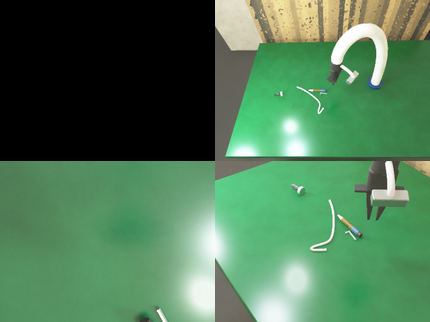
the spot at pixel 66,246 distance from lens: 0.260 metres
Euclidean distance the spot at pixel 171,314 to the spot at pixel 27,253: 0.157 metres
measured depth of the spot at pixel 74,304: 0.275 metres
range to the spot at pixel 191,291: 0.259 metres
